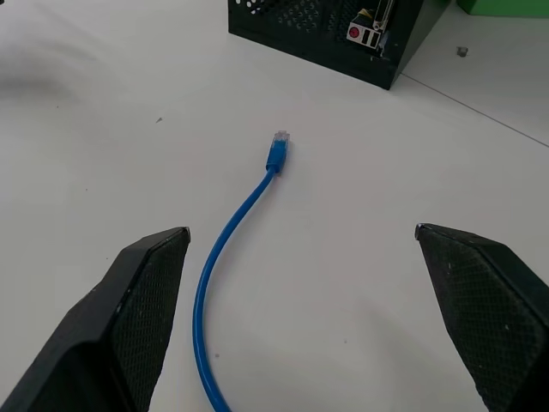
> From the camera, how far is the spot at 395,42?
11.3 inches
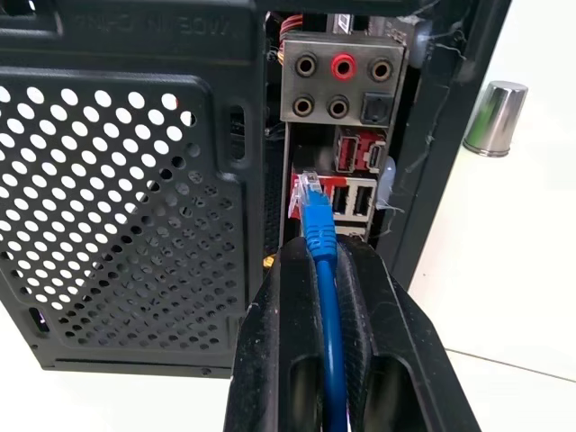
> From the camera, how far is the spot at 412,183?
5.2 inches
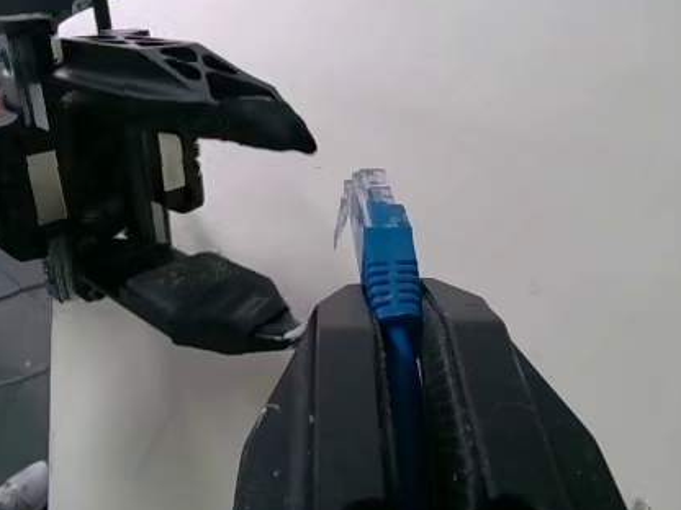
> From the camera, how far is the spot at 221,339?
6.3 inches
